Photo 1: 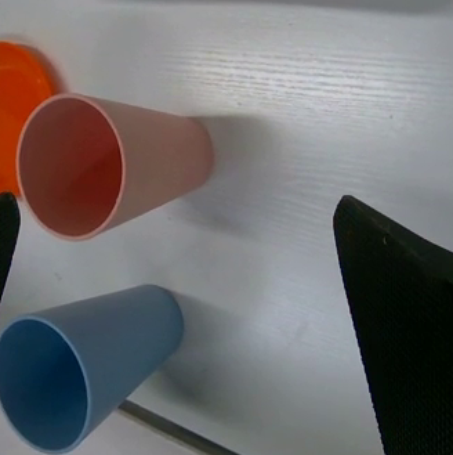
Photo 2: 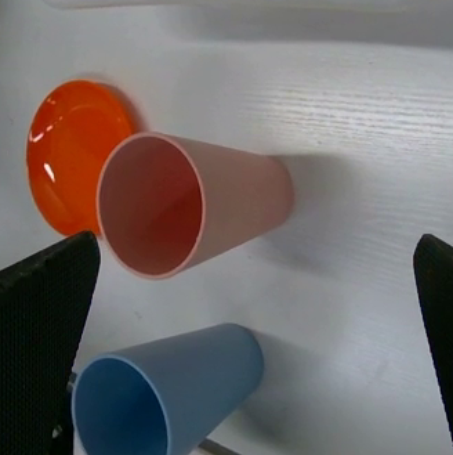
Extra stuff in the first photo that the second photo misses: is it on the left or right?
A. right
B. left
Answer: A
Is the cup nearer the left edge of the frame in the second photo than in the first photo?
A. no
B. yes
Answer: A
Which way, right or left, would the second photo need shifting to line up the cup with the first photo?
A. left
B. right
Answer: A
